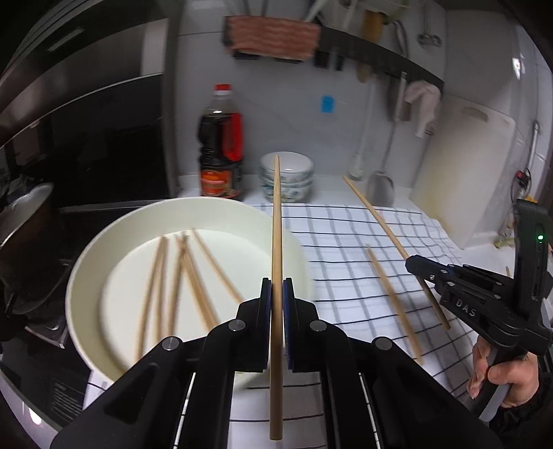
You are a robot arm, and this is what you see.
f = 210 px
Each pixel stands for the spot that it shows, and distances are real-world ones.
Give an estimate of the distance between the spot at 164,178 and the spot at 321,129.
39.4 cm
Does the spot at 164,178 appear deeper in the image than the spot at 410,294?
yes
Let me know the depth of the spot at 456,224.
43.6 cm
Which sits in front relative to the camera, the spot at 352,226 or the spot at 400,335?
the spot at 400,335
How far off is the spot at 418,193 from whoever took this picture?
58.1 cm
